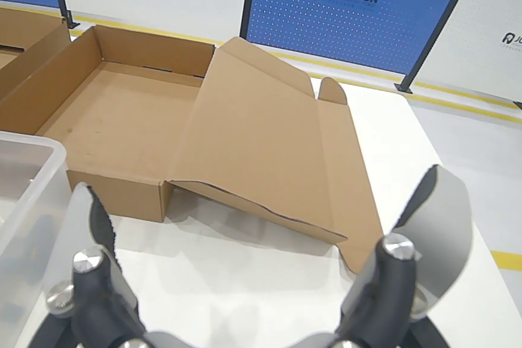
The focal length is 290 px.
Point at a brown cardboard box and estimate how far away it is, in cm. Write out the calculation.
Position in the image: (248, 137)
Opposite edges: (16, 88), (365, 171)
Apparent size = √((365 - 16)² + (171 - 88)²) = 359 px
True size ≈ 48.2 cm
Depth = focal length × true size / apparent size = 290 × 48.2 / 359 = 38.9 cm
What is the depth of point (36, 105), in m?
0.371
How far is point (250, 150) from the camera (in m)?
0.341
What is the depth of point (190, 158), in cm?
29.9
